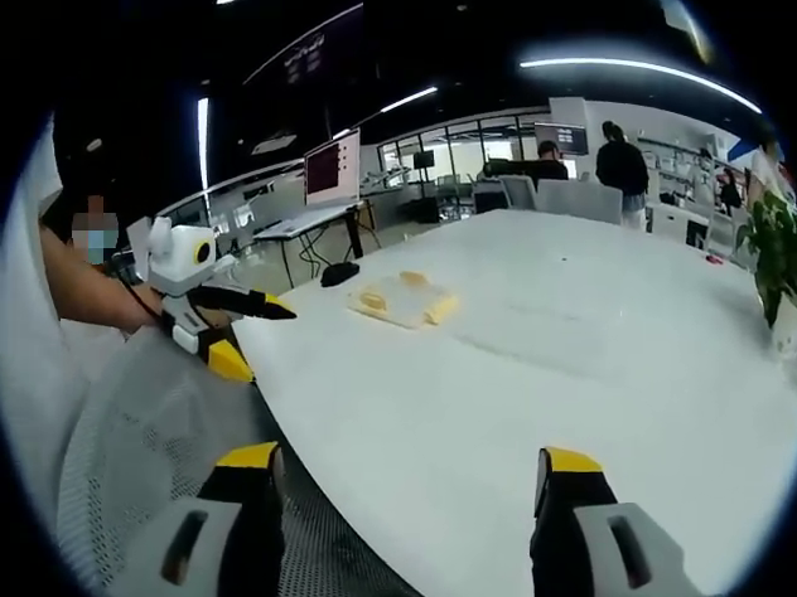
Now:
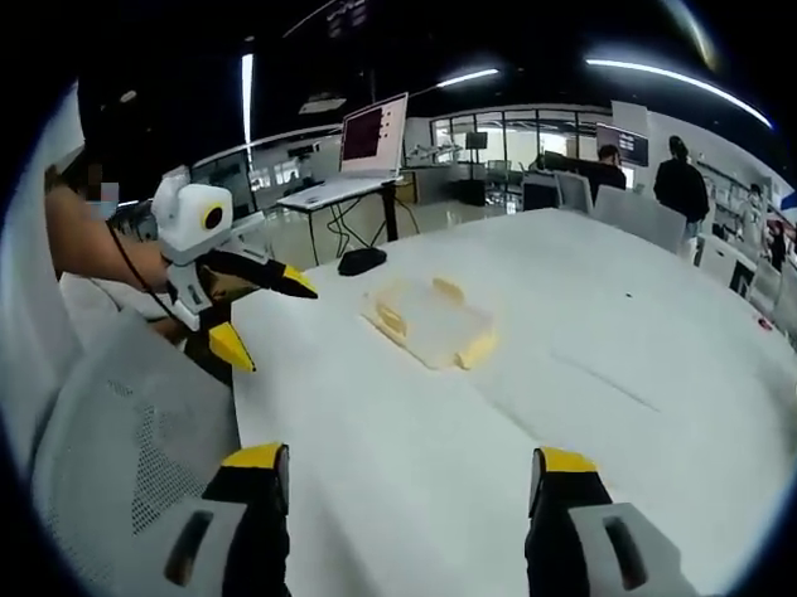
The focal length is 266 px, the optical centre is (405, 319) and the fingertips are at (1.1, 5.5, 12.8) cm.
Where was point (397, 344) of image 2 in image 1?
[379, 319]
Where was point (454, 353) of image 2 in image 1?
[425, 314]
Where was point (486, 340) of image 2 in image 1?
[448, 302]
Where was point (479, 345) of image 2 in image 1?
[443, 306]
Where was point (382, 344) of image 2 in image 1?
[367, 322]
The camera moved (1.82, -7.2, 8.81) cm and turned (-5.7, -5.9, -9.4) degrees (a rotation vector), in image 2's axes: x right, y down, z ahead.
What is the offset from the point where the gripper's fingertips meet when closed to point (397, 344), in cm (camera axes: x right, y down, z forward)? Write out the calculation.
In image 1: (379, 319)
Lens distortion: small
Without the rotation = (379, 319) rotated by (5.7, 5.9, 9.4) degrees = (409, 291)
Shift in y = 291 - 344 = -53 px
Pixels from centre = 291 - 319 = -28 px
Depth = (focal length · move down - pixels from centre · move ahead) / shift = (266 · (-7.2) - (-28) · 8.81) / (-53) = (-1915.2 - (-246.68)) / (-53) = -1668.52 / (-53) = 31.5 cm
Right of the camera = (x - centre x) · depth / focal length = (397 - 405) · 31.5 / 266 = -0.9 cm
Down from the camera = (y - centre y) · depth / focal length = (344 - 319) · 31.5 / 266 = 3.0 cm
From the fingertips = (right, down, depth) - fingertips = (-0.9, 3.0, 31.5) - (1.1, 5.5, 12.8) = (-2.0, -2.5, 18.7) cm
Between the fingers? no
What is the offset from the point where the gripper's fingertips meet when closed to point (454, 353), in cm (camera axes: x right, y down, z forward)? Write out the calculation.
In image 1: (425, 314)
Lens distortion: small
Without the rotation = (425, 314) rotated by (5.7, 5.9, 9.4) degrees = (456, 293)
Shift in y = 293 - 353 = -60 px
Pixels from centre = 293 - 319 = -26 px
Depth = (focal length · move down - pixels from centre · move ahead) / shift = (266 · (-7.2) - (-26) · 8.81) / (-60) = (-1915.2 - (-229.06)) / (-60) = -1686.14 / (-60) = 28.1 cm
Right of the camera = (x - centre x) · depth / focal length = (454 - 405) · 28.1 / 266 = 5.2 cm
Down from the camera = (y - centre y) · depth / focal length = (353 - 319) · 28.1 / 266 = 3.6 cm
From the fingertips = (right, down, depth) - fingertips = (5.2, 3.6, 28.1) - (1.1, 5.5, 12.8) = (4.1, -1.9, 15.3) cm
Between the fingers? no
